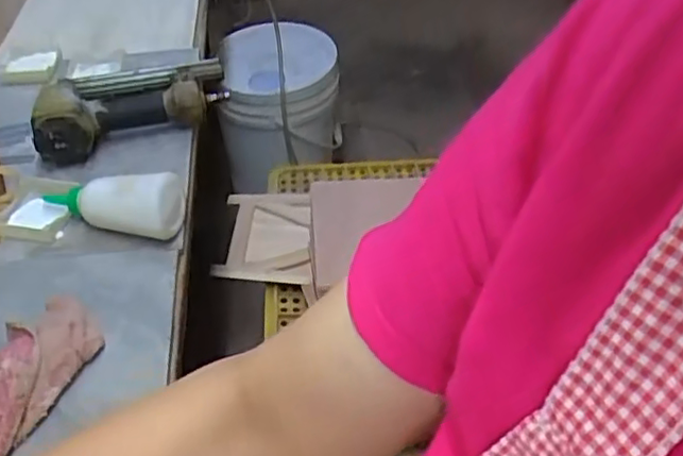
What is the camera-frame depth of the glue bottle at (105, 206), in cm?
67.7
